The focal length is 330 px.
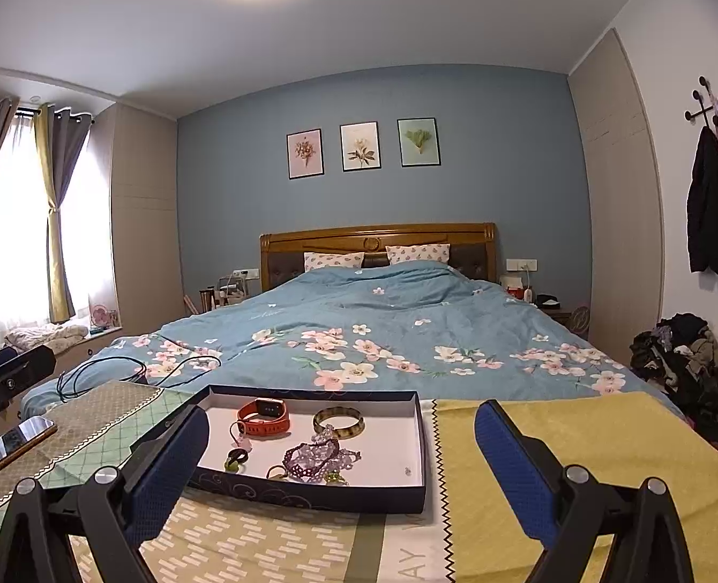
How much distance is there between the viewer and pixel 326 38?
1.813 m

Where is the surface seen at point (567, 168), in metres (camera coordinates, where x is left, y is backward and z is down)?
(-1.670, -2.122, -1.009)

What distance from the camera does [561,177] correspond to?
214.3cm

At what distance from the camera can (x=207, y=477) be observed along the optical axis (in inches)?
9.57

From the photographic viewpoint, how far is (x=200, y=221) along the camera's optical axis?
277.0 cm

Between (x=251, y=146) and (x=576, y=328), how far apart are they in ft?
10.209

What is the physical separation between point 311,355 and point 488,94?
2.532 m

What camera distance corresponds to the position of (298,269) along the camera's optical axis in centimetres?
250.9

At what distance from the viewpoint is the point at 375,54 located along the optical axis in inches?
82.24

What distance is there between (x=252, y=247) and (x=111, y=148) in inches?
61.57

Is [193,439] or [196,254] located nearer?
[193,439]

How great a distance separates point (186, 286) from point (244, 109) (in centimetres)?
177.8

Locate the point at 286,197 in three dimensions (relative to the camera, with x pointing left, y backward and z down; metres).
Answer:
(0.586, -2.587, -0.779)

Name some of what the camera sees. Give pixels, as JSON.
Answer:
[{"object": "phone", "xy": [19, 441]}]

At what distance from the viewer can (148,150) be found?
7.698 ft

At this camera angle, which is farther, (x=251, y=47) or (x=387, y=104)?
(x=387, y=104)

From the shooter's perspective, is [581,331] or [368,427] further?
[581,331]

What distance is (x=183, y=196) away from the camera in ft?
9.108
